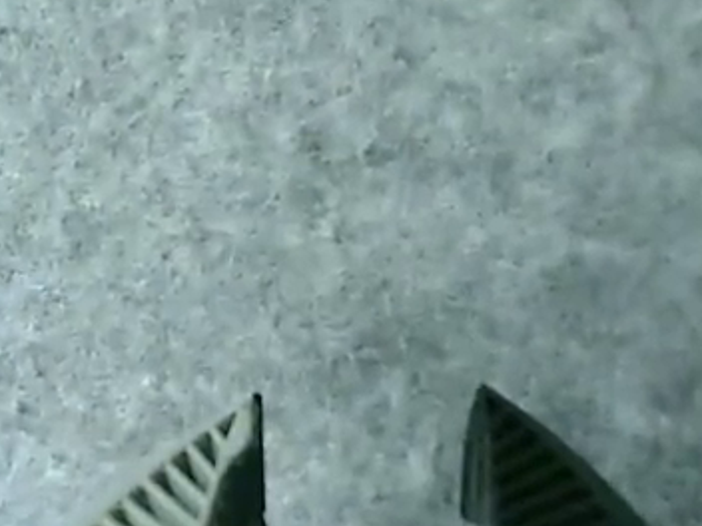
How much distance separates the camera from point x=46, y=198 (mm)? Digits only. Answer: 151
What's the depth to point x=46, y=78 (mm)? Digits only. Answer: 150
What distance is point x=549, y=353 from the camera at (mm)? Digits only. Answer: 140
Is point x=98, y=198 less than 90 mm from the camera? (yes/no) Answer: no
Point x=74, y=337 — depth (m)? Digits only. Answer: 0.152
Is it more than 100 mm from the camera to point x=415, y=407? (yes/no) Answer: yes
